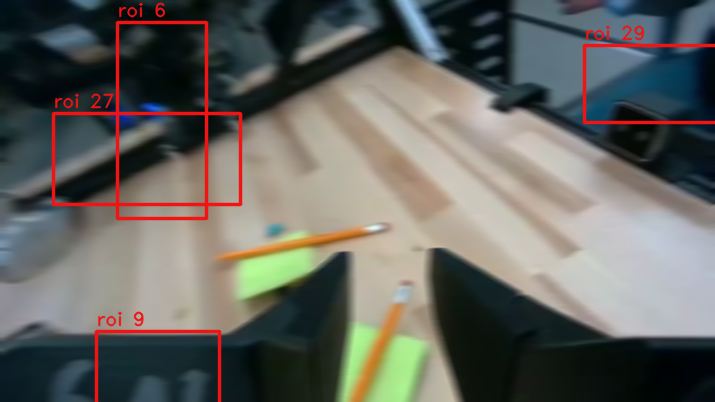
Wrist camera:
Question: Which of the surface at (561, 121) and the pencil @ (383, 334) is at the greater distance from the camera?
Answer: surface at (561, 121)

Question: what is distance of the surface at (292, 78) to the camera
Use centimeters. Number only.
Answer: 59.4

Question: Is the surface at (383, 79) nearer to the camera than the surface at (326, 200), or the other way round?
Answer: surface at (326, 200)

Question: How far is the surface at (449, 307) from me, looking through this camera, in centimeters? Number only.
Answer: 8.7

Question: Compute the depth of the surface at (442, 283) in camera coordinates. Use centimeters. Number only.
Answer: 9.0

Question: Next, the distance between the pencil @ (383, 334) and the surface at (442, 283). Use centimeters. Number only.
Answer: 18.1

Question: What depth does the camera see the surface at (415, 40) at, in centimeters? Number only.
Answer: 58.5

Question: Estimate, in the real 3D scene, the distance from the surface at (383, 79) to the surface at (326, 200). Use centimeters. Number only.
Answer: 25.4

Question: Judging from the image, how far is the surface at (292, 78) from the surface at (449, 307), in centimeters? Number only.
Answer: 57.3

